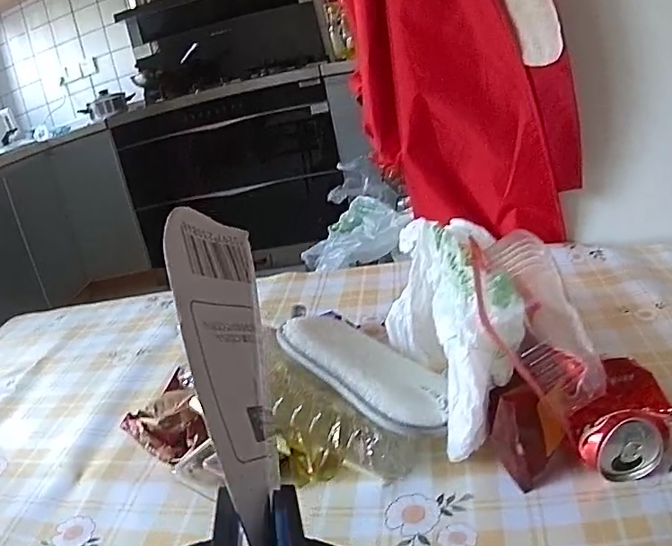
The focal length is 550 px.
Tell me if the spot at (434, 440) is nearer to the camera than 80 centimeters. yes
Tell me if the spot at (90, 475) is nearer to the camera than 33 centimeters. no
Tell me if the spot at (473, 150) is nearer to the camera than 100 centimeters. yes
